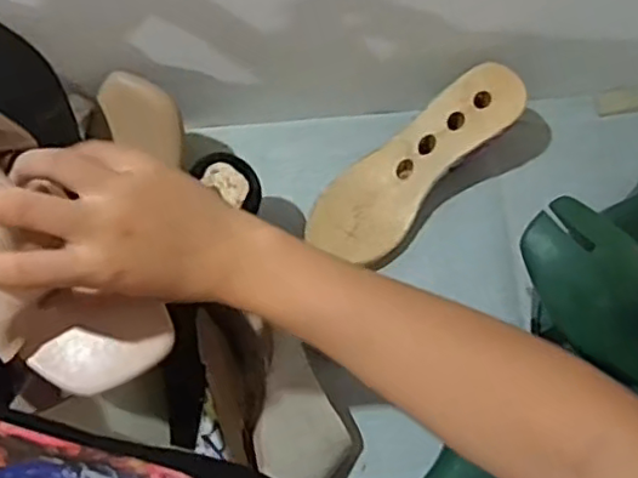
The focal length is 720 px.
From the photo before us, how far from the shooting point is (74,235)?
351 millimetres

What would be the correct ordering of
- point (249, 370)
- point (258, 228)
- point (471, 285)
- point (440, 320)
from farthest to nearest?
point (471, 285), point (249, 370), point (258, 228), point (440, 320)

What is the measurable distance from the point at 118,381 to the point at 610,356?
0.316m

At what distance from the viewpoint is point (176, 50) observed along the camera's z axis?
0.596 metres

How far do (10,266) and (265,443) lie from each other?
24.6 centimetres

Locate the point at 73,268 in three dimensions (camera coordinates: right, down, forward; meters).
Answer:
(-0.117, 0.015, 0.352)

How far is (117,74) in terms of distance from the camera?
23.37 inches

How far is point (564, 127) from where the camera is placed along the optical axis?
26.72 inches

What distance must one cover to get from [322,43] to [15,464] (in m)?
0.405

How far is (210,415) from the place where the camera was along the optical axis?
19.23 inches

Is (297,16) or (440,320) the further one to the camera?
(297,16)

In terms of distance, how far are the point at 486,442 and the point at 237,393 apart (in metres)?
0.258

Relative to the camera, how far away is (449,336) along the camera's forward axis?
33.9 centimetres

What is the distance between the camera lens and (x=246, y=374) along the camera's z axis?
1.829 ft

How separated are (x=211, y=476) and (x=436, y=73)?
42.6 centimetres

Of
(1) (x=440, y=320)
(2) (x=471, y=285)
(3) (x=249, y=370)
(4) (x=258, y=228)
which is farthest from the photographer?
(2) (x=471, y=285)

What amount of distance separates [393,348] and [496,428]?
62 millimetres

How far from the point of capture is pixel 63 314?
415 mm

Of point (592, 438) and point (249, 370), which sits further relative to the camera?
point (249, 370)

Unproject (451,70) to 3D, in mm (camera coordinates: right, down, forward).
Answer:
(119, -149, 632)

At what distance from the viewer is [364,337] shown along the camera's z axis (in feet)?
1.178

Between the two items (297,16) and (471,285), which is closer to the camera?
(297,16)

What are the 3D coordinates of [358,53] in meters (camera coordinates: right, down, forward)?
(0.035, -0.157, 0.613)
